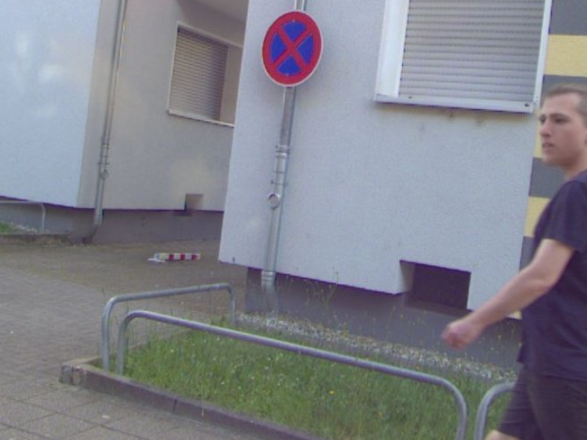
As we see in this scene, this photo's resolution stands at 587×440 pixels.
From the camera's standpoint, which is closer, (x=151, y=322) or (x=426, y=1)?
(x=426, y=1)

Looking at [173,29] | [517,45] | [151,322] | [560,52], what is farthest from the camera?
[173,29]

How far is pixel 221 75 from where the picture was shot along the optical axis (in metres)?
15.3

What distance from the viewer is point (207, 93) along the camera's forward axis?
15.0 m

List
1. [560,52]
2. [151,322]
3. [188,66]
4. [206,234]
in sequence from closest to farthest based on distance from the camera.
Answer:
[560,52] < [151,322] < [188,66] < [206,234]

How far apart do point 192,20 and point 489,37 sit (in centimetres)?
779

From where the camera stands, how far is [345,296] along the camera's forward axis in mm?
7153

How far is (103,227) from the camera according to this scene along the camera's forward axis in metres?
12.7

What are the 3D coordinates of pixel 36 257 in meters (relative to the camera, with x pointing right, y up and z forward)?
(-3.06, -0.42, 10.65)

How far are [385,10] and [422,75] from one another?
59 centimetres

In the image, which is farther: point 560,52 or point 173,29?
point 173,29

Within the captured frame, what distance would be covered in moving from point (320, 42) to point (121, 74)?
238 inches

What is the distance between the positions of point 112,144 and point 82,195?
0.87m

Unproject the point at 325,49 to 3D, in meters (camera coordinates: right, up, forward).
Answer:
(0.26, 1.30, 6.97)

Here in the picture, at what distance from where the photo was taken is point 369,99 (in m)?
6.93

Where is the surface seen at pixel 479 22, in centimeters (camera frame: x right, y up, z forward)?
(143, 146, 679)

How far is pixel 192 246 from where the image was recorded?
1404 centimetres

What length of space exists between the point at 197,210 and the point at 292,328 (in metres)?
7.92

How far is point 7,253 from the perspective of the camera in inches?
417

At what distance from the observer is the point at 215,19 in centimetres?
1439

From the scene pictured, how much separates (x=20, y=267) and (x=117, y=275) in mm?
1036

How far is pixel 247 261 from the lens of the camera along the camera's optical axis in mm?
7516
